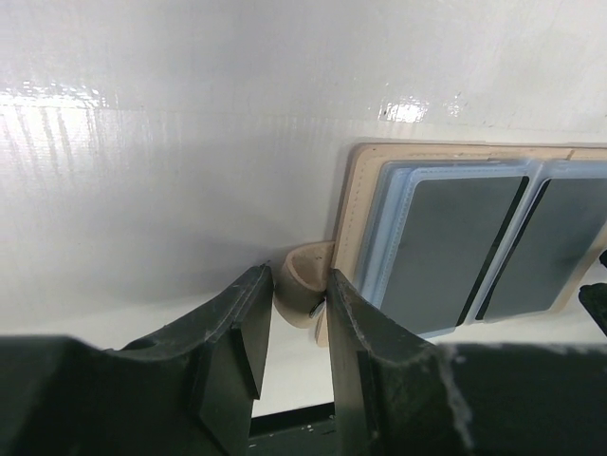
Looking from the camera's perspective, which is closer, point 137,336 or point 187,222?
point 187,222

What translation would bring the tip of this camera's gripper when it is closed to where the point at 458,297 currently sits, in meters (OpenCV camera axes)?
(0.078, 0.016, 0.030)

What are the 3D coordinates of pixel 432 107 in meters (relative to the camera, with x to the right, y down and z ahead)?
(0.044, -0.044, 0.131)

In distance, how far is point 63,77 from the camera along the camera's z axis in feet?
0.31

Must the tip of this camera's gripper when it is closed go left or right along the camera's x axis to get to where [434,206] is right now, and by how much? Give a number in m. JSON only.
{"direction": "right", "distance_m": 0.053}

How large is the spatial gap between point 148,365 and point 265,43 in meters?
0.09

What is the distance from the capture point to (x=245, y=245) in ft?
0.46

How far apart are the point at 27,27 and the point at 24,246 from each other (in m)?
0.07

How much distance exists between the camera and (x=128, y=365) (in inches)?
1.66

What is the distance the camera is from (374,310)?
0.318ft

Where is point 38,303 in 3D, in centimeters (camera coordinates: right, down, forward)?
(-9.5, 2.5, 12.9)

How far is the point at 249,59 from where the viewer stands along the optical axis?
0.10 meters

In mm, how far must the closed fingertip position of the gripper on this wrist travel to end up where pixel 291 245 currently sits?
11

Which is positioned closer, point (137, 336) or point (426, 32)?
point (426, 32)

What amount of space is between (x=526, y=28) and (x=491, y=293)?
120 mm

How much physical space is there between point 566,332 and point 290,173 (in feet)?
0.80

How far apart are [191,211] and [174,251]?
0.02 m

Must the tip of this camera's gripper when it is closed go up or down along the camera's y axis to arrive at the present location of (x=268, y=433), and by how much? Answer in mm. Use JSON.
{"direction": "down", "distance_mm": 104}

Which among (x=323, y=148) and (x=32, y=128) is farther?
(x=323, y=148)

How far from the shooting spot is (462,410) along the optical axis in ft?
0.10

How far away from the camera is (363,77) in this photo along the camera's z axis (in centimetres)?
11.7

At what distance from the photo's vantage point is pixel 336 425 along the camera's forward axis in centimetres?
8.4

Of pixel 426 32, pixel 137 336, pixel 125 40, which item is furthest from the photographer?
pixel 137 336

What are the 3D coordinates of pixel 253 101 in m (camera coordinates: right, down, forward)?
(-0.016, -0.039, 0.112)

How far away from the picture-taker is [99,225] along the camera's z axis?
120mm

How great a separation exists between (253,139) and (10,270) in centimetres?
9.0

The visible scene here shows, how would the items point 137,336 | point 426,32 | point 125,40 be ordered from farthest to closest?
point 137,336 > point 426,32 > point 125,40
